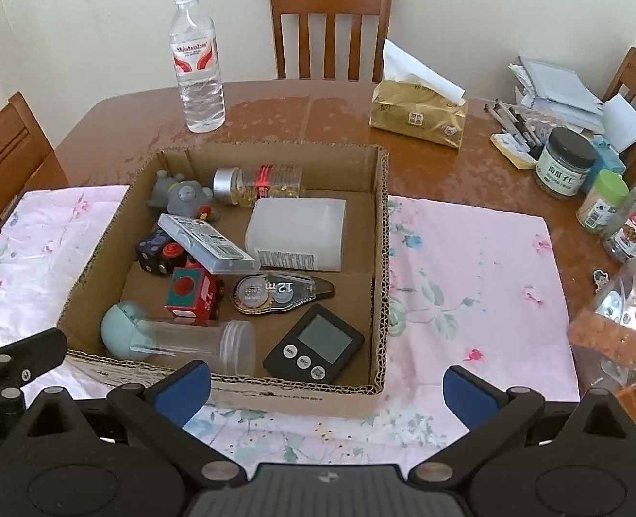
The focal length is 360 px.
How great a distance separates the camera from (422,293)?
0.33m

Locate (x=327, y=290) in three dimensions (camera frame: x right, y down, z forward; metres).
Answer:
(0.008, 0.027, 0.301)

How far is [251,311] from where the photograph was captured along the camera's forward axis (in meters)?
0.30

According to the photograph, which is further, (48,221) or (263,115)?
(263,115)

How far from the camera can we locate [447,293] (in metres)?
0.33

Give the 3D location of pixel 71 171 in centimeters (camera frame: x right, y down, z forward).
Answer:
(-40.5, -15.0, 48.3)

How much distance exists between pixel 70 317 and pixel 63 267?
15.8cm

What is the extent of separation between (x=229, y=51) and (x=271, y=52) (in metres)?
0.16

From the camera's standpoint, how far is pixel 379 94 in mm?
462

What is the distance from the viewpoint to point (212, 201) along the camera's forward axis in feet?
1.22

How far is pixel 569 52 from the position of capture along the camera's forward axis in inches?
36.33

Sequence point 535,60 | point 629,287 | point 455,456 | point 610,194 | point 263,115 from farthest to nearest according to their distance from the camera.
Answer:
point 535,60 → point 263,115 → point 610,194 → point 629,287 → point 455,456

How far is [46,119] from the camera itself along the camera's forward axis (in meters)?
1.38

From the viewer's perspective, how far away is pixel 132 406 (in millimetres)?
74

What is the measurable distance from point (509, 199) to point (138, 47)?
1.41m

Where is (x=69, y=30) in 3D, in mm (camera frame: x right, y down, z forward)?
(-1033, -970, 1007)

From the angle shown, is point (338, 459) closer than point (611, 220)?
Yes

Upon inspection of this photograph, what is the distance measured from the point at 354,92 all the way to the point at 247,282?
1.379ft

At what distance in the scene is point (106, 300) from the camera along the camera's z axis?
0.965ft

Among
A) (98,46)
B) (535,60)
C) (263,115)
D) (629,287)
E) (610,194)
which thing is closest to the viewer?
(629,287)

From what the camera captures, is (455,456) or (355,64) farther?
(355,64)

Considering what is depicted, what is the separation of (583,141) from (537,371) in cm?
32.4

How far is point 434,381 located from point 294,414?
0.12 m
